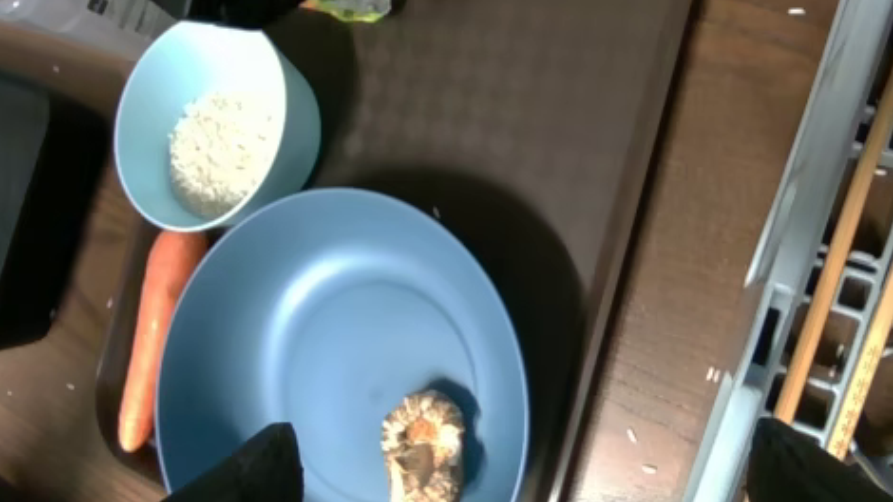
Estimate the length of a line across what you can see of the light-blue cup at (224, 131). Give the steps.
Actual size ≈ 11.7 cm
Edge pixels: (116, 116), (317, 145)
Apparent size = √((317 - 116)² + (145 - 116)²) = 203 px
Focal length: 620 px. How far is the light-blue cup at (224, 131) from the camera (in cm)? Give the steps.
Distance = focal length · actual size / apparent size = 620 · 11.7 / 203 = 35.7 cm
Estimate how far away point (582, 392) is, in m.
0.287
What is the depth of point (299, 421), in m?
0.337
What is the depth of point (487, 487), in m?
0.290
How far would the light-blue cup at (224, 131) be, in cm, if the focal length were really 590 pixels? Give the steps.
Distance = focal length · actual size / apparent size = 590 · 11.7 / 203 = 34.0 cm
